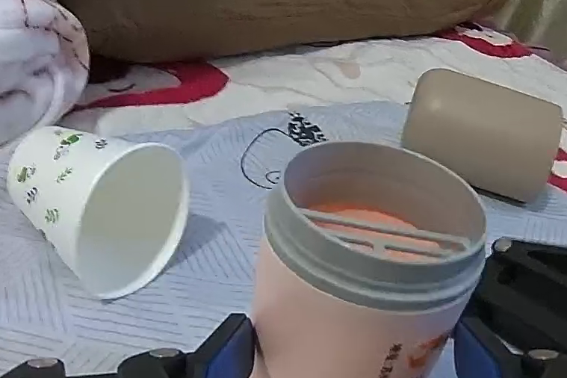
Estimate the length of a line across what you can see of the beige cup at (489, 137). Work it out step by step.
Actual size ≈ 10.4 cm
Opposite edges: (409, 111), (553, 159)
Apparent size = sqrt((553 - 409)^2 + (159 - 111)^2) = 152 px
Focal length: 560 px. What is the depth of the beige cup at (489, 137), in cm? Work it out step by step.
Distance from the camera = focal length * actual size / apparent size = 560 * 10.4 / 152 = 38.3 cm
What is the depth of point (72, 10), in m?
0.418
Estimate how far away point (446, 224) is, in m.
0.150
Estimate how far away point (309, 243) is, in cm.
12.4
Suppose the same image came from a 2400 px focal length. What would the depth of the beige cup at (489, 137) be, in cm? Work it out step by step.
Distance from the camera = focal length * actual size / apparent size = 2400 * 10.4 / 152 = 164.2 cm
